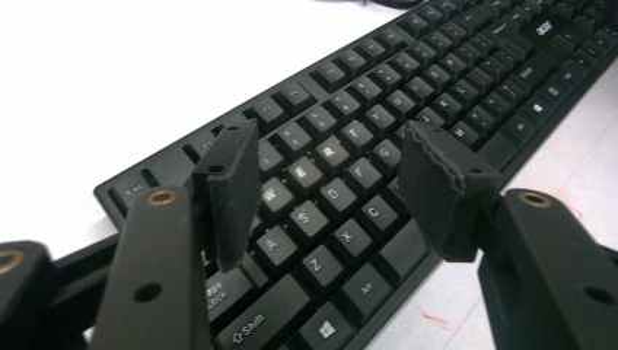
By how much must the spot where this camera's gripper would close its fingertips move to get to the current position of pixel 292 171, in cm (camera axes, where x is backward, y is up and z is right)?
(-4.5, -0.3, -1.3)

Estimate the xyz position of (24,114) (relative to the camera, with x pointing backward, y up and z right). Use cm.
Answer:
(-17.2, 3.3, -15.7)

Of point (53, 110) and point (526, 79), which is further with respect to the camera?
point (526, 79)

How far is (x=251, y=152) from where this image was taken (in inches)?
3.96

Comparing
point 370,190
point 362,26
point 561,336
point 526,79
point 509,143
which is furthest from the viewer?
point 362,26

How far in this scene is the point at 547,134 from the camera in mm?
196

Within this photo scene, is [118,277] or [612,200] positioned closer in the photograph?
[118,277]

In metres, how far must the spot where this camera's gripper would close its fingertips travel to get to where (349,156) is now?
0.057

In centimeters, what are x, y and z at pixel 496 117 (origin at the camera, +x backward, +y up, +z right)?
(-19.3, 3.5, 11.5)

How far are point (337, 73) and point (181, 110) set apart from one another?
0.095 metres

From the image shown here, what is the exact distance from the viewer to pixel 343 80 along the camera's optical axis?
189mm

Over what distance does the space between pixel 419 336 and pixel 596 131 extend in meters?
0.202

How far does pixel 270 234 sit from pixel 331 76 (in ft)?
0.332

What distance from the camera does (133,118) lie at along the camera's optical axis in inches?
7.07

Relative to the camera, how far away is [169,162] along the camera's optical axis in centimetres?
15.0

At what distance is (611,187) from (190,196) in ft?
0.828

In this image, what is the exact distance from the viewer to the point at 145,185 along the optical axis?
140 millimetres

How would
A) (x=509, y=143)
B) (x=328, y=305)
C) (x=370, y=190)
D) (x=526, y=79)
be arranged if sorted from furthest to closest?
(x=526, y=79)
(x=509, y=143)
(x=370, y=190)
(x=328, y=305)

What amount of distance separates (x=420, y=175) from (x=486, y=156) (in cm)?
9.9

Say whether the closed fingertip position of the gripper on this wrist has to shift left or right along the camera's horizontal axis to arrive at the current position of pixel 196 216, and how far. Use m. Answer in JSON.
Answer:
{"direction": "left", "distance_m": 0.033}

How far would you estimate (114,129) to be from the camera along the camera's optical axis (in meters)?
0.175

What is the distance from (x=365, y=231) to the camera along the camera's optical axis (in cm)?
14.7

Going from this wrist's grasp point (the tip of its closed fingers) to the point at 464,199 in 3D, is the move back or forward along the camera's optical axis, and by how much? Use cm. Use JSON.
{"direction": "back", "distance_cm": 2.8}

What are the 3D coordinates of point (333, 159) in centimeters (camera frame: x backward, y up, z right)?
(-15.9, 0.8, 1.2)

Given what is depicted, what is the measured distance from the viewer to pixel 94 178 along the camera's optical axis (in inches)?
6.28

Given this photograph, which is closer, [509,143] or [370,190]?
[370,190]

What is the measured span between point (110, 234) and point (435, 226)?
0.143m
